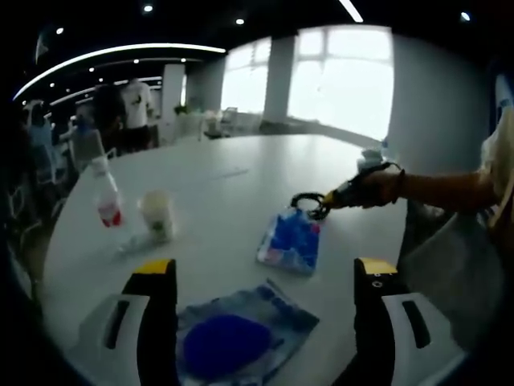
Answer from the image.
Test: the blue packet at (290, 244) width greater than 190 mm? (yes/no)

no

